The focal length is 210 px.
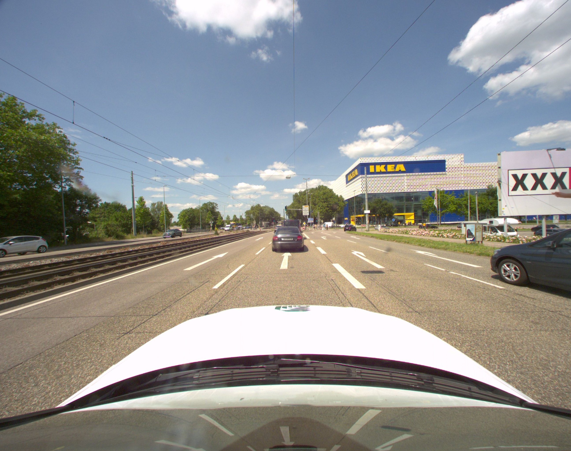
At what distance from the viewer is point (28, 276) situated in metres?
7.31

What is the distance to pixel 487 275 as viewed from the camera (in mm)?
6109

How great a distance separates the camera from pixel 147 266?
8.17 meters

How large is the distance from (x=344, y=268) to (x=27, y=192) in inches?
1166

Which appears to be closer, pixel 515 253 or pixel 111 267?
pixel 515 253

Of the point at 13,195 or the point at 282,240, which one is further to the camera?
the point at 13,195

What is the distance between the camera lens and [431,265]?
7.65m

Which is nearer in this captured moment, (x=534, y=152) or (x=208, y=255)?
(x=208, y=255)

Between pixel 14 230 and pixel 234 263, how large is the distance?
88.3ft

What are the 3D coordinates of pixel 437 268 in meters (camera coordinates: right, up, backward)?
(4.83, -1.44, -6.96)

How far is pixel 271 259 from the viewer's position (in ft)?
30.4

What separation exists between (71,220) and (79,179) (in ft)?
19.5

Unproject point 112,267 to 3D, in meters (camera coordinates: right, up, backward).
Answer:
(-7.85, -1.88, -9.50)

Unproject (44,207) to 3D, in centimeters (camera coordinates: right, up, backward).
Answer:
(-2634, 180, -2299)

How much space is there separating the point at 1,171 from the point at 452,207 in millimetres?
104600

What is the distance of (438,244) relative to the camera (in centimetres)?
1287

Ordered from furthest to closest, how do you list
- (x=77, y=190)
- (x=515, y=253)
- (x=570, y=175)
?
1. (x=77, y=190)
2. (x=570, y=175)
3. (x=515, y=253)

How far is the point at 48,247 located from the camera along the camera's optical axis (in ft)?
56.9

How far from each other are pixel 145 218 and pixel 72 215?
56.3 feet

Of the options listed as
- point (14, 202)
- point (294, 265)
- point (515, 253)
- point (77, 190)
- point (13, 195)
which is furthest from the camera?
point (77, 190)

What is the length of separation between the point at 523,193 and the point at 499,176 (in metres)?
1.82

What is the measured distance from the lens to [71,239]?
2688 cm

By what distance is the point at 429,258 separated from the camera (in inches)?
353
